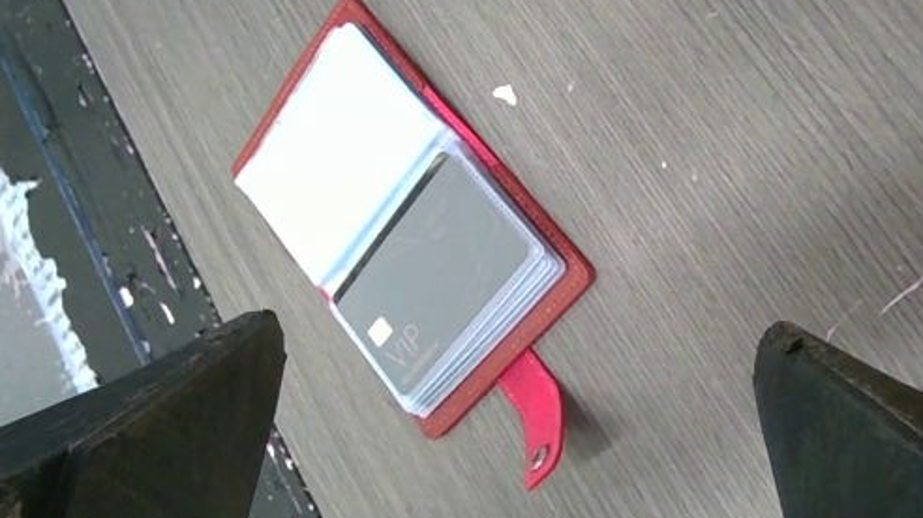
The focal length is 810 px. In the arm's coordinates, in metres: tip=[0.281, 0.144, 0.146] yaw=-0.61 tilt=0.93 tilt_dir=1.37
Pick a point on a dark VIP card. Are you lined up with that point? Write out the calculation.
Dark VIP card: at (449, 254)
Going straight down, the gripper lands at: (713, 276)
Error right in the image ≈ -0.097 m
Error up in the image ≈ 0.005 m
Image right, in the arm's axes = (cos(yaw), sin(yaw)) = (cos(-0.61), sin(-0.61)) = (0.820, -0.573)
Image up, in the arm's axes = (-sin(yaw), cos(yaw)) = (0.573, 0.820)
Move = error right × image right + error up × image up = -0.097 × (0.820, -0.573) + 0.005 × (0.573, 0.820) = (-0.077, 0.060) m
Target = tip + move = (0.281, 0.144) + (-0.077, 0.060) = (0.204, 0.204) m
Distance to move = √((-0.077)² + 0.060²) = 0.098 m
Lined up (within 0.02 m)? 0.098 ≥ 0.02, so no
